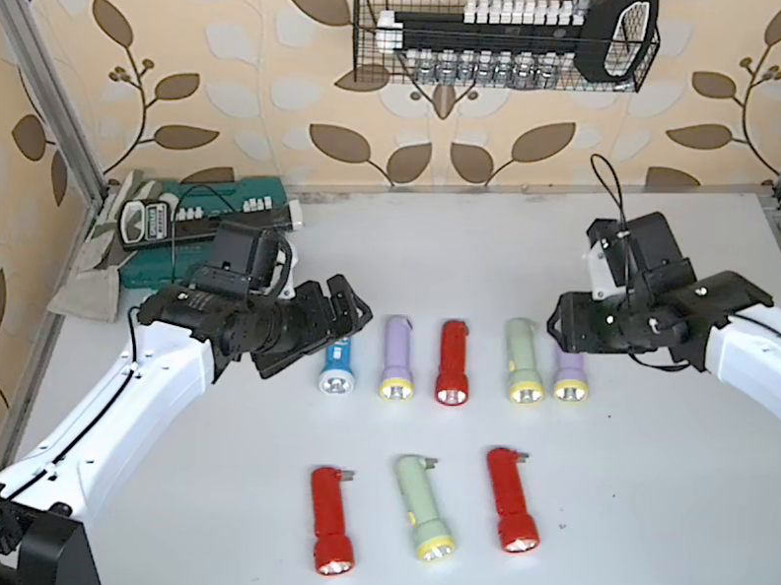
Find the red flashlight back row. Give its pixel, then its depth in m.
(452, 388), 0.963 m
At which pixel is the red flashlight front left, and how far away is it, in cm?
(334, 553), 83.4 cm
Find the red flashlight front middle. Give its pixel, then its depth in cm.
(519, 530), 85.0 cm
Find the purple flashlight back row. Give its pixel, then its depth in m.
(395, 385), 0.969 m
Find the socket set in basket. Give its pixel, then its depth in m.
(612, 33), 0.851 m
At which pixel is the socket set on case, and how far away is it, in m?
(143, 222), 1.099 m
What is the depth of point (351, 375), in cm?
97.8
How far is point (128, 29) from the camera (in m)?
1.036
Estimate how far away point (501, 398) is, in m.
0.980
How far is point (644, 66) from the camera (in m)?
0.877
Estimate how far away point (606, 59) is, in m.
0.879
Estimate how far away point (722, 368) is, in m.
0.590
